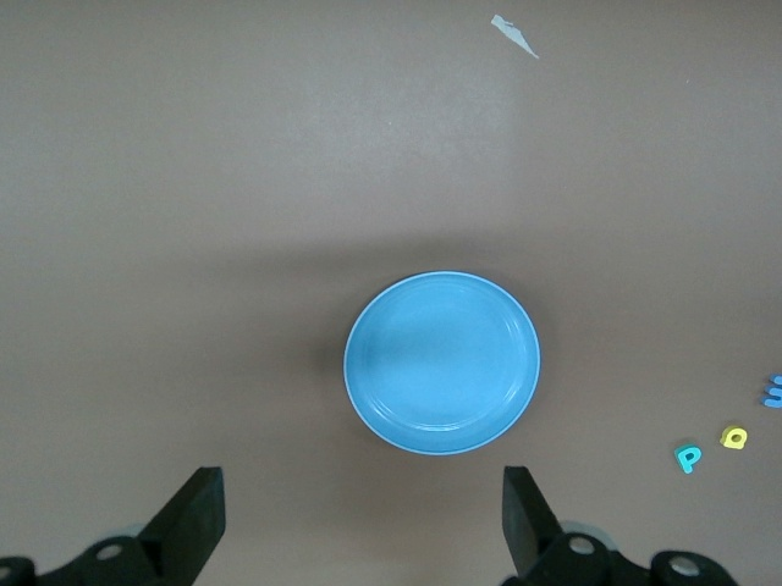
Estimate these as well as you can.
<question>Would the blue plate at pixel x=444, y=350 go between two walls 30 centimeters apart?
(A) No
(B) Yes</question>
<answer>B</answer>
